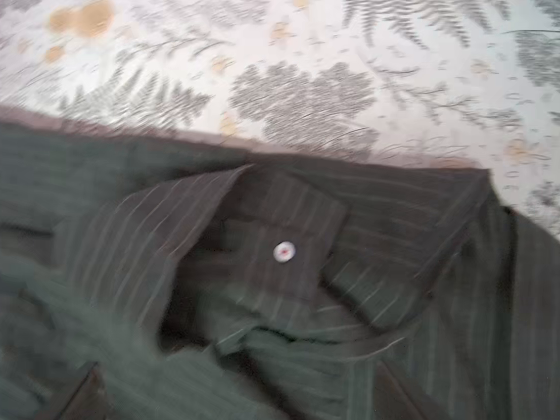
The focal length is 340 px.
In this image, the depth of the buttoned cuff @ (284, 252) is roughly 24 cm.
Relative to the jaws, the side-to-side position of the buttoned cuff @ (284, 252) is 3 cm to the right.
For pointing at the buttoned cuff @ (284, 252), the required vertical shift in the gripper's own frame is down.
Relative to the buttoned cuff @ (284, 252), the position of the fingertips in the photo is lower.
